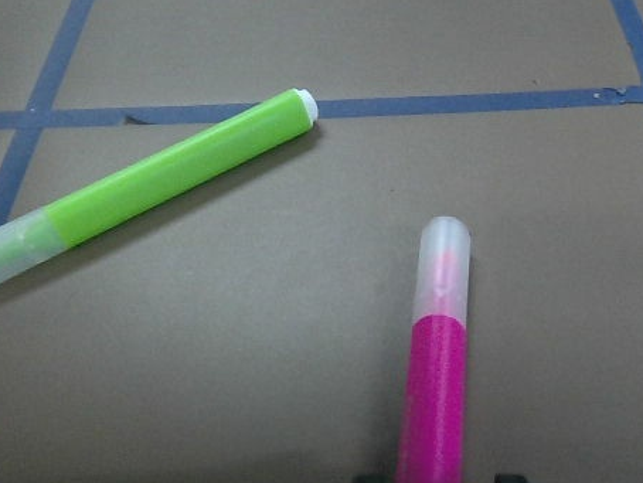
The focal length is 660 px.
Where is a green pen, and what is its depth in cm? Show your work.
Position in the image: (2, 252)
Opposite edges: (117, 172), (138, 215)
Size in the image = √((138 - 117)² + (215 - 172)²) = 48 px
Actual size ≈ 1.5 cm
Distance from the camera = focal length · actual size / size in the image = 660 · 1.5 / 48 = 20.6 cm
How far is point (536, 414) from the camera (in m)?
0.180
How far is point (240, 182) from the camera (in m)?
0.233
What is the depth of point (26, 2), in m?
0.303
